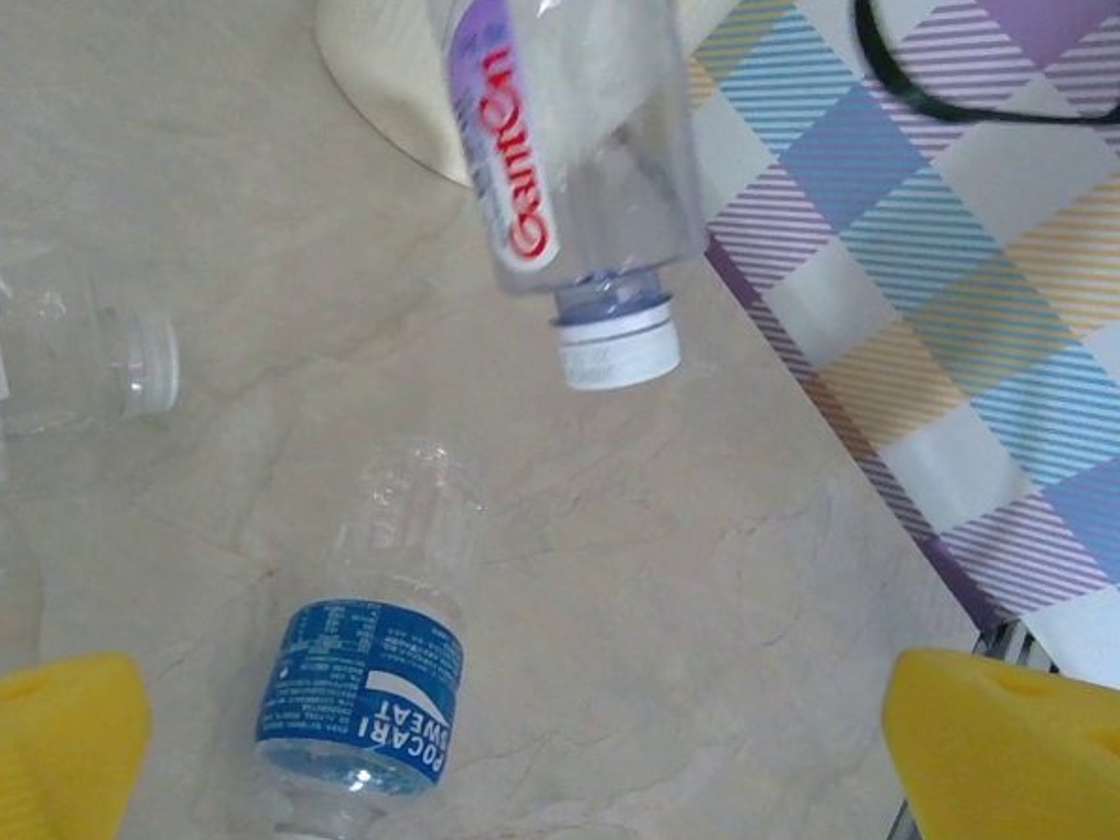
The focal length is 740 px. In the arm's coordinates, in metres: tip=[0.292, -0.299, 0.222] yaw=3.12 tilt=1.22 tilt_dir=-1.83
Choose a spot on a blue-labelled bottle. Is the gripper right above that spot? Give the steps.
Blue-labelled bottle: at (373, 647)
Where the gripper would land: below the picture
Gap right in the picture ≈ 0.034 m
Gap up in the picture ≈ 0.059 m
Picture right, in the arm's axes = (cos(yaw), sin(yaw)) = (cos(3.12), sin(3.12)) = (-1.000, 0.022)
Picture up, in the arm's axes = (-sin(yaw), cos(yaw)) = (-0.022, -1.000)
Move = gap right · picture right + gap up · picture up = 0.034 · (-1.000, 0.022) + 0.059 · (-0.022, -1.000) = (-0.035, -0.058) m
New position = tip + move = (0.292, -0.299) + (-0.035, -0.058) = (0.257, -0.357) m
Length of the move = √((-0.035)² + (-0.058)²) = 0.068 m
Lined up (within 0.02 m)? 0.068 ≥ 0.02, so no
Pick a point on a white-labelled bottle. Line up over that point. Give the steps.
White-labelled bottle: at (0, 344)
Where the gripper would land: below the picture
Gap right in the picture ≈ -0.097 m
Gap up in the picture ≈ 0.131 m
Picture right, in the arm's axes = (cos(yaw), sin(yaw)) = (cos(3.12), sin(3.12)) = (-1.000, 0.022)
Picture up, in the arm's axes = (-sin(yaw), cos(yaw)) = (-0.022, -1.000)
Move = gap right · picture right + gap up · picture up = -0.097 · (-1.000, 0.022) + 0.131 · (-0.022, -1.000) = (0.094, -0.133) m
New position = tip + move = (0.292, -0.299) + (0.094, -0.133) = (0.386, -0.432) m
Length of the move = √(0.094² + (-0.133)²) = 0.163 m
Lined up before moving (within 0.02 m)? 0.163 ≥ 0.02, so no
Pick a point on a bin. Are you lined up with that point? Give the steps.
Bin: at (376, 62)
Where the gripper would land: below the picture
Gap right in the picture ≈ -0.004 m
Gap up in the picture ≈ 0.415 m
Picture right, in the arm's axes = (cos(yaw), sin(yaw)) = (cos(3.12), sin(3.12)) = (-1.000, 0.022)
Picture up, in the arm's axes = (-sin(yaw), cos(yaw)) = (-0.022, -1.000)
Move = gap right · picture right + gap up · picture up = -0.004 · (-1.000, 0.022) + 0.415 · (-0.022, -1.000) = (-0.005, -0.415) m
New position = tip + move = (0.292, -0.299) + (-0.005, -0.415) = (0.287, -0.714) m
Length of the move = √((-0.005)² + (-0.415)²) = 0.415 m
Lined up (within 0.02 m)? 0.415 ≥ 0.02, so no
